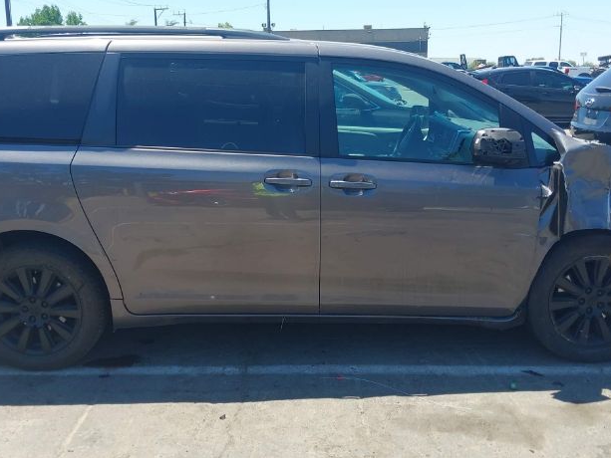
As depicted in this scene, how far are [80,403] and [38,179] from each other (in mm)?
1279

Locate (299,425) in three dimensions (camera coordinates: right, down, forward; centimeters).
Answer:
(-3, 102, 360)

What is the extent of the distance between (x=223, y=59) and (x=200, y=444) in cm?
217

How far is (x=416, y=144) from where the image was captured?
13.6ft

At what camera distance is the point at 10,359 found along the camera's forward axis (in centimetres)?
414

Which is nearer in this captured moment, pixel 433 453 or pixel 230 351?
pixel 433 453

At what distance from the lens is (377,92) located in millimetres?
4355

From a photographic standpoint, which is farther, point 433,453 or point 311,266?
point 311,266

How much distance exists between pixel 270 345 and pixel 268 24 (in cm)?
6186

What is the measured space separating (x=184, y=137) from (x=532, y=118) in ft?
6.95

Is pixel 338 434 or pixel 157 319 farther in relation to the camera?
pixel 157 319

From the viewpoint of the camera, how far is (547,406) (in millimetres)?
3845

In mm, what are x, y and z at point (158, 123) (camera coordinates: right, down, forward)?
(-860, -617, 3977)

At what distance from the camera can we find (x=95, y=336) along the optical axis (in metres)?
4.14

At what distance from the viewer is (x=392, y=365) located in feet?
14.1

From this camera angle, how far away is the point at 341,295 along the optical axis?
413cm

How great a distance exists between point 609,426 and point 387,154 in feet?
6.13

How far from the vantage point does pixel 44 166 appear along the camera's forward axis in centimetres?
385

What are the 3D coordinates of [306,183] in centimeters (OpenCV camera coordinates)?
(0, -26, 391)

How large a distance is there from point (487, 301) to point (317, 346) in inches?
44.6

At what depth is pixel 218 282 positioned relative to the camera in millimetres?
4062
